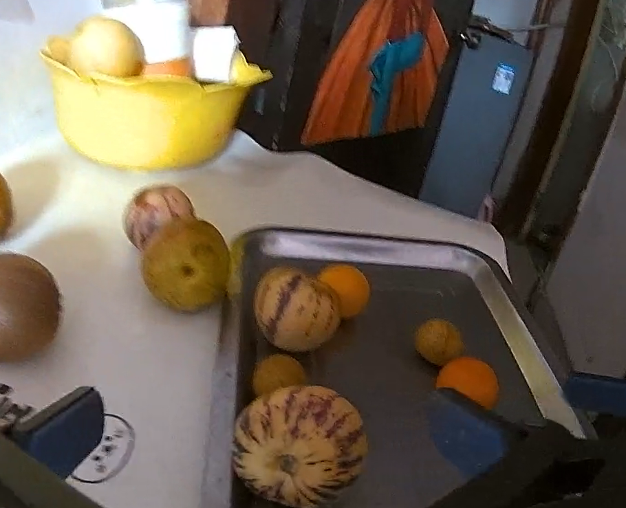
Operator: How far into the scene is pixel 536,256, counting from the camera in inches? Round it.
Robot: 86
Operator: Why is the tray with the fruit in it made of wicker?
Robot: It isn't wicker, the tray looks like shiny grey metal.
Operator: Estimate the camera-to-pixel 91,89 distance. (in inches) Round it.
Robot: 14
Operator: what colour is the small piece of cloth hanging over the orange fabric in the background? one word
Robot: Teal
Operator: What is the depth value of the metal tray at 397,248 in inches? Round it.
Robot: 15
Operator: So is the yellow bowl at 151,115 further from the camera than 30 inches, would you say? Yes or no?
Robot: No
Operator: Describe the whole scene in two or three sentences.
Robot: A table with a pale covering holds a metal tray with several round fruits in it, and more fruit sits on the table to the left. A yellow bowl with a wavy rim stands at the back, holding a round fruit and some white items. Behind the table, orange and teal fabric hangs near a door, and dark gripper fingers show at the bottom of the frame.
